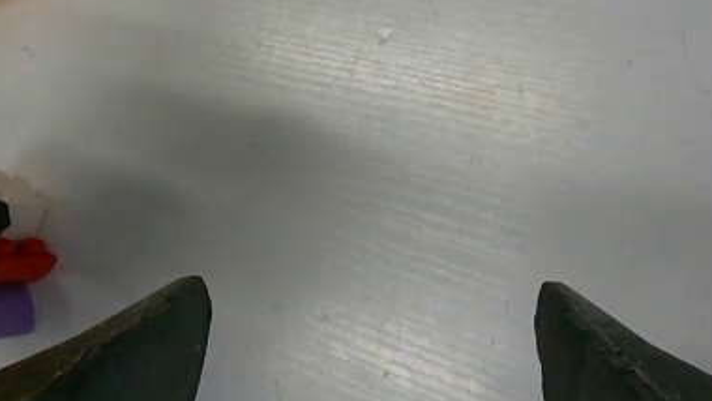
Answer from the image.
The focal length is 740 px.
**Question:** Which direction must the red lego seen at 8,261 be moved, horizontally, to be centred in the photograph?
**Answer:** right

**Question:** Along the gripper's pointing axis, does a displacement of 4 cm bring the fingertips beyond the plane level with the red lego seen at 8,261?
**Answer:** no

